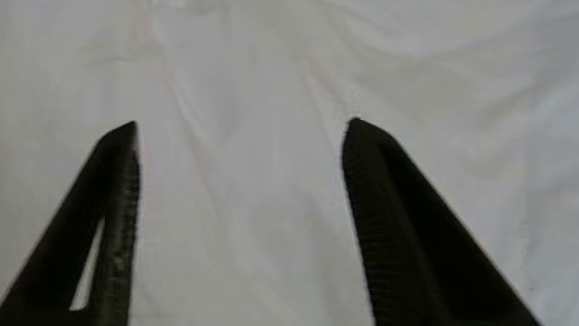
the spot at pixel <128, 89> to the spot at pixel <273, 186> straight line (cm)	10.6
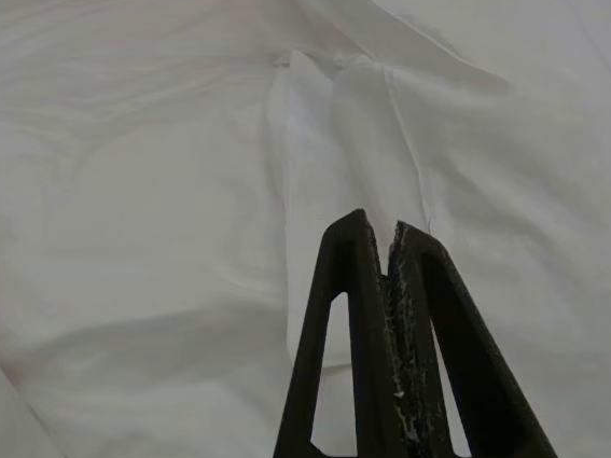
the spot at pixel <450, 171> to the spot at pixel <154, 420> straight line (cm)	18.4
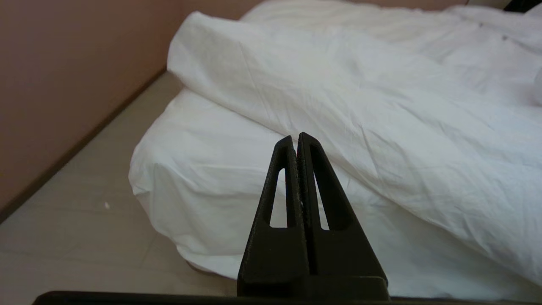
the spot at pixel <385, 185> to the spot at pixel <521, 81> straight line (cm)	57.5
